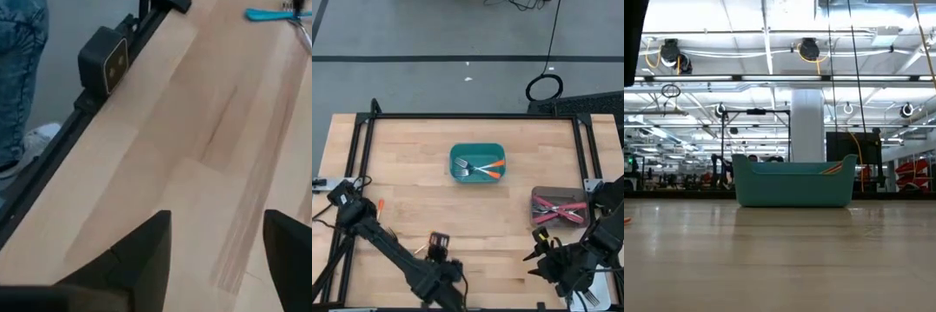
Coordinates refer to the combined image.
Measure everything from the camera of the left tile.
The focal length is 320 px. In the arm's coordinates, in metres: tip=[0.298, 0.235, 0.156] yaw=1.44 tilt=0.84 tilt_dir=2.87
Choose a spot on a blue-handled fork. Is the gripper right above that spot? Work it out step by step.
Blue-handled fork: at (271, 14)
Where the gripper would land: (170, 283)
Error right in the image ~ 0.128 m
Error up in the image ~ 0.348 m
Image right, in the arm's axes = (cos(yaw), sin(yaw)) = (cos(1.44), sin(1.44)) = (0.130, 0.991)
Image up, in the arm's axes = (-sin(yaw), cos(yaw)) = (-0.991, 0.130)
Move = error right * image right + error up * image up = 0.128 * (0.130, 0.991) + 0.348 * (-0.991, 0.130) = (-0.328, 0.172) m
Goal = tip + move = (0.298, 0.235) + (-0.328, 0.172) = (-0.030, 0.407) m
Length of the move = sqrt((-0.328)**2 + 0.172**2) = 0.370 m
Lined up (within 0.02 m)? 0.370 >= 0.02, so no
